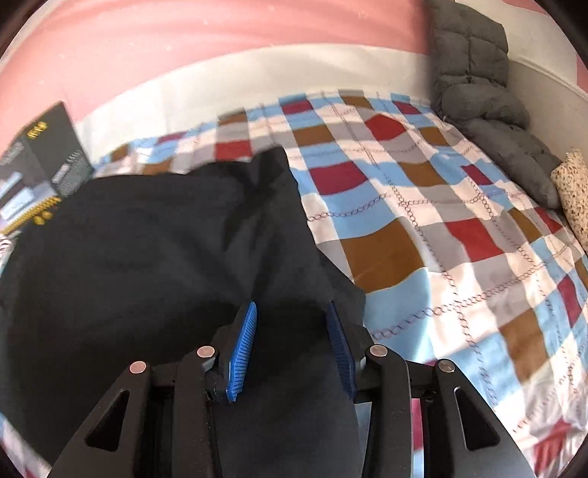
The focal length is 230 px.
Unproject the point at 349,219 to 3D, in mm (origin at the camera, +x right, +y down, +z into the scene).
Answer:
(64, -22, 260)

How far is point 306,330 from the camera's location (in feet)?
0.406

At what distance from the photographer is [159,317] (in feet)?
0.404

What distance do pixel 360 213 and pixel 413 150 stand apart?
0.719ft

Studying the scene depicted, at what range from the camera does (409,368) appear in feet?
0.225

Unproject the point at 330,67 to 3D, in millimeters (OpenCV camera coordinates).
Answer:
(93, -430, 460)

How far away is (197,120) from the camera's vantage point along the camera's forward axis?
0.496 m

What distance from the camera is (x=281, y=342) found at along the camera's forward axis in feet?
0.391

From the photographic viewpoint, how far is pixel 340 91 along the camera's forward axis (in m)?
0.508

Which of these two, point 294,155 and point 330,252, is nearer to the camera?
point 330,252

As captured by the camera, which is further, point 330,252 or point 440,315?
point 330,252

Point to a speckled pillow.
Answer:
(575, 196)

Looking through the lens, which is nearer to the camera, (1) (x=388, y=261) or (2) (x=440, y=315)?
(2) (x=440, y=315)

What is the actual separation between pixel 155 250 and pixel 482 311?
0.293m

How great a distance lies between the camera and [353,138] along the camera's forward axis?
0.402 m

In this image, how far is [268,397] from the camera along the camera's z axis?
0.321 ft

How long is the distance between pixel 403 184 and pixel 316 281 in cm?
24.5

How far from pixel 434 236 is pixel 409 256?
65 millimetres

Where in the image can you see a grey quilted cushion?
[481, 90]
